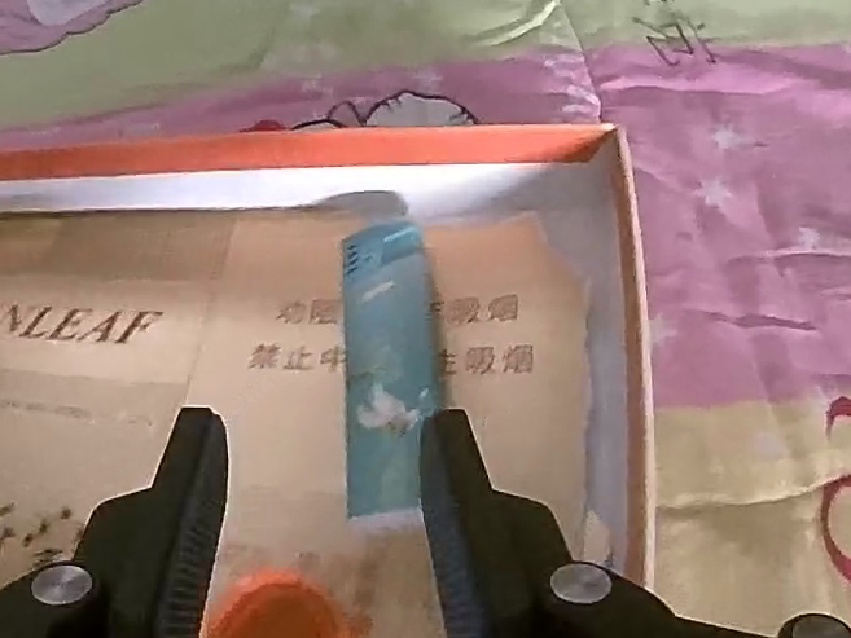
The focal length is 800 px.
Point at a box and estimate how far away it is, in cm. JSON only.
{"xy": [630, 324], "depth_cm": 16.7}
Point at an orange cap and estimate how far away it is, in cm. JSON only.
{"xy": [280, 634], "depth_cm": 15.4}
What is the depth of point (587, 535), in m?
0.16
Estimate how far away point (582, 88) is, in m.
0.24
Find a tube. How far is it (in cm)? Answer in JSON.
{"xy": [386, 375], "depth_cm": 18.4}
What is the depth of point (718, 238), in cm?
20.3
